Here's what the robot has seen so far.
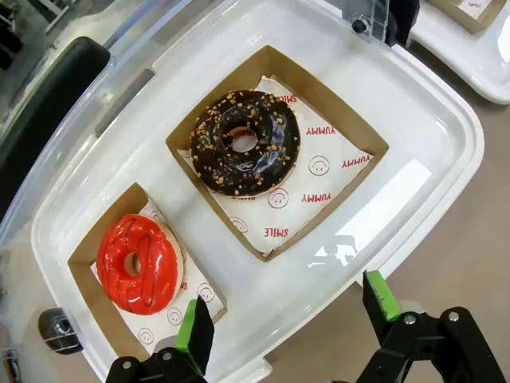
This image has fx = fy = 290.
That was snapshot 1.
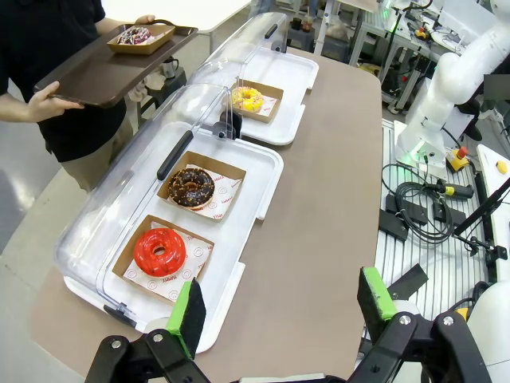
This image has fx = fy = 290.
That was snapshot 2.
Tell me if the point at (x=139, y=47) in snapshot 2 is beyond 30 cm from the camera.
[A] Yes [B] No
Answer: [A]
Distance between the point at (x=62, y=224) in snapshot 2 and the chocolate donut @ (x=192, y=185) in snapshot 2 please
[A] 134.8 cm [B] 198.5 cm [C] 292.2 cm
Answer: [A]
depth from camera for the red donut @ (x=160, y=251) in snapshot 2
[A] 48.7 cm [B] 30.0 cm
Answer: [A]
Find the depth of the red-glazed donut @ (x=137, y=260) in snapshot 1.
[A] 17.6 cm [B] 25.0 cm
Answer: [B]
